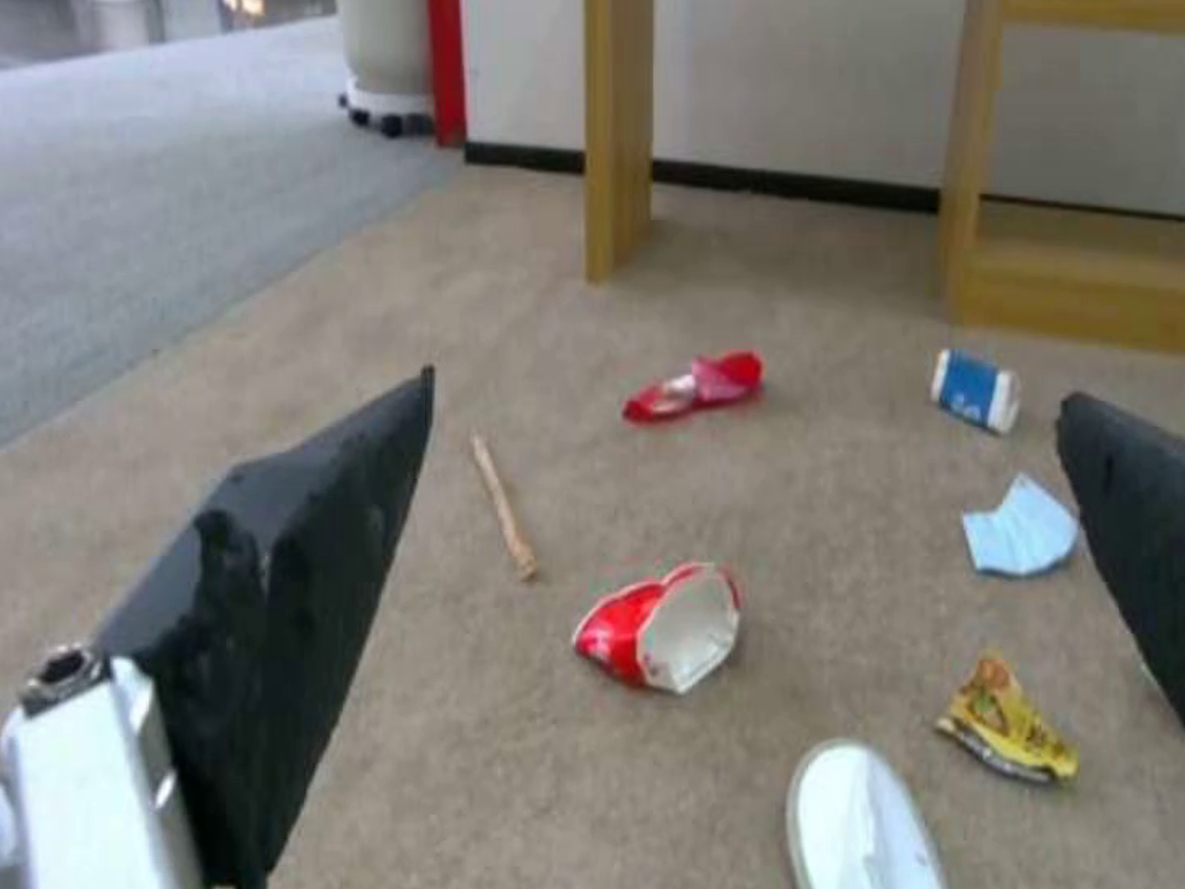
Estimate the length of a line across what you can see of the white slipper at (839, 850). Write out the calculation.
Real size ≈ 10.2 cm
Endpoints: (794, 865), (922, 823)
Size in the image = sqrt((922 - 794)^2 + (865 - 823)^2) = 135 px
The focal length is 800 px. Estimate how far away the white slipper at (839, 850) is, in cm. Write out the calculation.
Depth = focal length * real size / size in the image = 800 * 10.2 / 135 = 60.4 cm
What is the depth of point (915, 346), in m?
1.335
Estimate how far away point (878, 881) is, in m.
0.557
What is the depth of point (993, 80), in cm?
130.3
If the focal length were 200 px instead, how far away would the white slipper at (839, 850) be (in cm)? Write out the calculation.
Depth = focal length * real size / size in the image = 200 * 10.2 / 135 = 15.1 cm
